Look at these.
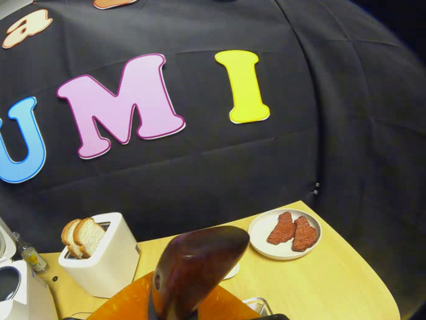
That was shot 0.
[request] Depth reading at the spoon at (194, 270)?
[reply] ~0.058 metres
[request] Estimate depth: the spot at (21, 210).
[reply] ~0.453 metres
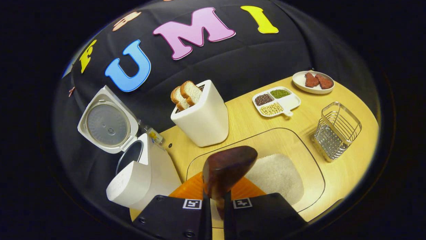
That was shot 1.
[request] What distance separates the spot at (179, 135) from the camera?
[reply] ~0.509 metres
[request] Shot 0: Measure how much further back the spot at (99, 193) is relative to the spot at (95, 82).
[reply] ~0.084 metres
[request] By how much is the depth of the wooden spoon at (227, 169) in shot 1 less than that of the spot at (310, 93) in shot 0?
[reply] 0.673 metres
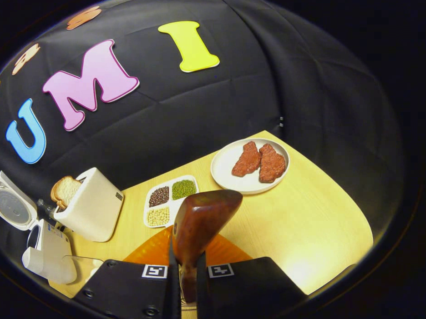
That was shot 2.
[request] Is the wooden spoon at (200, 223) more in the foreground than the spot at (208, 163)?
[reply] yep
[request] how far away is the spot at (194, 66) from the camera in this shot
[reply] ~0.427 metres
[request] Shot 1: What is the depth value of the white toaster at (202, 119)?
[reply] ~0.280 metres
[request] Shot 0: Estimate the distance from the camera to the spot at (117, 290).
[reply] ~0.312 metres
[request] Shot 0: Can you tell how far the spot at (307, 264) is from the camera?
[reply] ~0.365 metres
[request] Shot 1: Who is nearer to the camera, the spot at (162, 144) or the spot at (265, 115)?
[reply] the spot at (265, 115)
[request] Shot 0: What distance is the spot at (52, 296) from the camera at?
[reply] ~0.275 metres
